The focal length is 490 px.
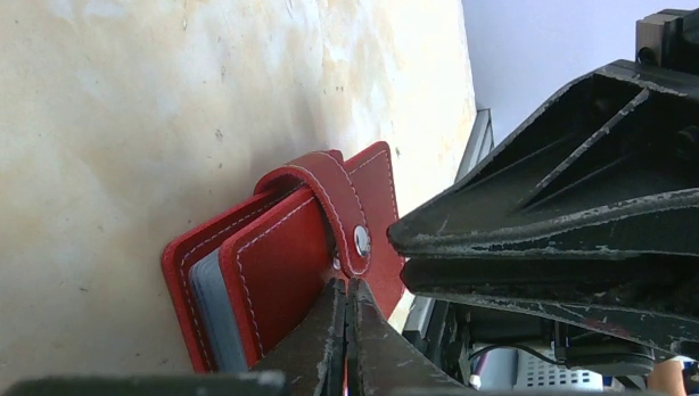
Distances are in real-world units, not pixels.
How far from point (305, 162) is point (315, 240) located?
2.4 centimetres

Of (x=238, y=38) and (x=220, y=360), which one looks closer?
(x=220, y=360)

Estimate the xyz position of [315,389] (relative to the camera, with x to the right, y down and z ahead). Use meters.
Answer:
(-0.005, 0.027, 0.068)

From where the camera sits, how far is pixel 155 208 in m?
0.114

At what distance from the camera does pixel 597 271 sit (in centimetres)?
13.1

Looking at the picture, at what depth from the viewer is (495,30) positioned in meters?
0.564

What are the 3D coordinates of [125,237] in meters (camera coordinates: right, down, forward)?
(-0.049, 0.009, 0.106)

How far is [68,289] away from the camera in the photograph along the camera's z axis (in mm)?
92

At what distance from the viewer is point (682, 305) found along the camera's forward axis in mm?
118

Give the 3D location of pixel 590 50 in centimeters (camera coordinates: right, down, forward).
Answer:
(26.5, -16.2, 55.0)

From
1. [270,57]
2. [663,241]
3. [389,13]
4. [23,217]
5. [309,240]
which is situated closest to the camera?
[23,217]

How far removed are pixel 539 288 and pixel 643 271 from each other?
0.026 metres

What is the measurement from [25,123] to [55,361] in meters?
0.044

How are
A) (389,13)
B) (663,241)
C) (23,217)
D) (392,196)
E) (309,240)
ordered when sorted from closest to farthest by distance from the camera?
1. (23,217)
2. (663,241)
3. (309,240)
4. (392,196)
5. (389,13)

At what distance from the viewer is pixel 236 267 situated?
10.6 cm

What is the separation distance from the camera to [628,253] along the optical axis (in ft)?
0.419

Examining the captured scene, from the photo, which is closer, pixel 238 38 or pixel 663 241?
pixel 663 241

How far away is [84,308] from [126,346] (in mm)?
14

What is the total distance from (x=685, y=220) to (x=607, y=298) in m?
0.031

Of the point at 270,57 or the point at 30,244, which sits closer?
the point at 30,244

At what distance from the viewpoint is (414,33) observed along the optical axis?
33.0 centimetres

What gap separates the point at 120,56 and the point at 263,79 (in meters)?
0.057

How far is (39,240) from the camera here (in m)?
0.088
